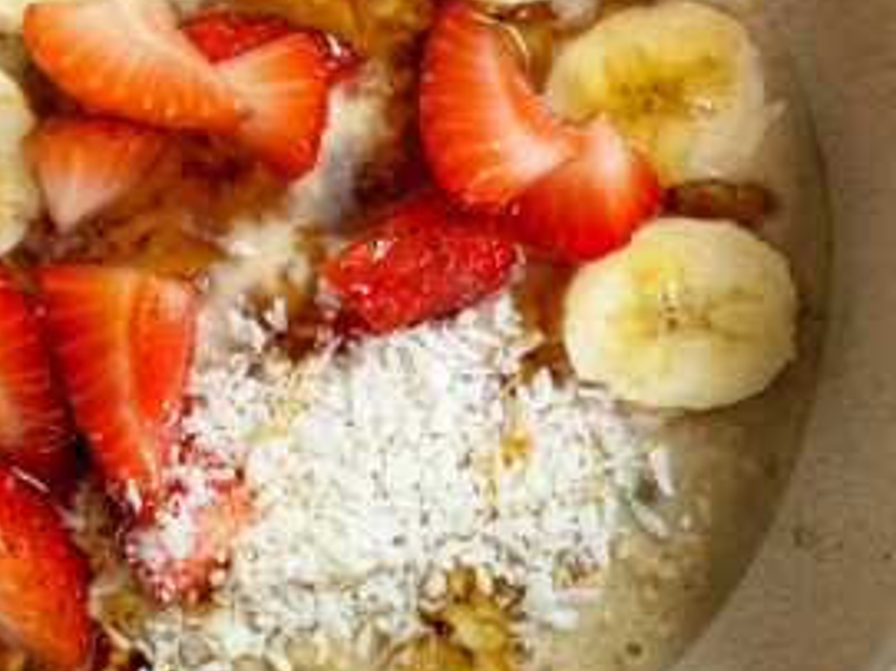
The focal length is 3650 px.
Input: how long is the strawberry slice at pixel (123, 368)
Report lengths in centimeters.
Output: 3.3 cm
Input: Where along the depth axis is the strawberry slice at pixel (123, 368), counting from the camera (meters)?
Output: 0.485 m
